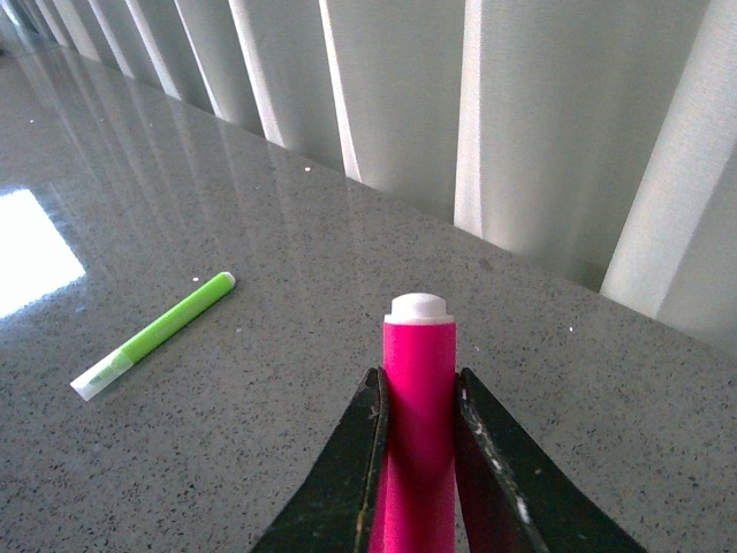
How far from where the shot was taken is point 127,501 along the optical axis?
0.26m

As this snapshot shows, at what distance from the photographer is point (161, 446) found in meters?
0.28

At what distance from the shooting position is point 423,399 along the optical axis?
8.8cm

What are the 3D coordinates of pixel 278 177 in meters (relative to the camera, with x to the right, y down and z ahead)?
(-0.103, -0.118, 0.521)

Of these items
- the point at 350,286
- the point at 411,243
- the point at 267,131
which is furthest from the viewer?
the point at 267,131

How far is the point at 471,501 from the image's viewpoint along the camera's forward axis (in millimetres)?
82

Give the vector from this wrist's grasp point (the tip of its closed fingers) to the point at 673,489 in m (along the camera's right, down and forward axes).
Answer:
(0.147, 0.083, 0.131)

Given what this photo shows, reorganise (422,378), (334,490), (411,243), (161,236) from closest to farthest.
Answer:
(334,490)
(422,378)
(411,243)
(161,236)

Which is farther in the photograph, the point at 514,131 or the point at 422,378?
the point at 514,131

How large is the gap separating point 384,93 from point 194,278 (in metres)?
0.23

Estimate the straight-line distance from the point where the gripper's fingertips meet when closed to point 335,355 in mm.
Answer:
222

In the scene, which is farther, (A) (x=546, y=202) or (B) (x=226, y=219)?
(B) (x=226, y=219)

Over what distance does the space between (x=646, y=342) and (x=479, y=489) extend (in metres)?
0.28

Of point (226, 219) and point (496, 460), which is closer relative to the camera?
point (496, 460)

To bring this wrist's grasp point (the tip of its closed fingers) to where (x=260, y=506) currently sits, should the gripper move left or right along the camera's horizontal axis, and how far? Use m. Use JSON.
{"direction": "left", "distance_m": 0.066}

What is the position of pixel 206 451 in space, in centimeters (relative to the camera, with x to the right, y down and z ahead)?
(-9.8, 10.2, 27.4)

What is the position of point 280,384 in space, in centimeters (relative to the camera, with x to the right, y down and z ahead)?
(-5.9, 6.8, 30.5)

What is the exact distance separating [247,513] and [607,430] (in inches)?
8.11

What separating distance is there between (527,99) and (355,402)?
29.8 centimetres

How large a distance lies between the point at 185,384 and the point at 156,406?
0.075 feet

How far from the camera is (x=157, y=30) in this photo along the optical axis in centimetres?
66.3

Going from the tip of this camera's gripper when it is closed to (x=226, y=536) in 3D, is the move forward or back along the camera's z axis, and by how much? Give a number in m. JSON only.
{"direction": "forward", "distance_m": 0.136}

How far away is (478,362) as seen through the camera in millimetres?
307

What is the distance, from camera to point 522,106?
32.0 cm

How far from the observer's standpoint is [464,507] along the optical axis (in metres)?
0.09

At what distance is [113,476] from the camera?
27.0 centimetres

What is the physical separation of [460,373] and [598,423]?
8.43 inches
